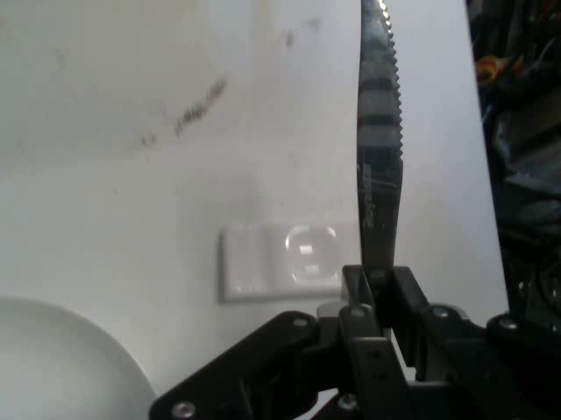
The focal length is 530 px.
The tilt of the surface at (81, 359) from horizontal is 30 degrees.
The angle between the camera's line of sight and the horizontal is 78 degrees.
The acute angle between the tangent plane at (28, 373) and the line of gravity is 83 degrees.
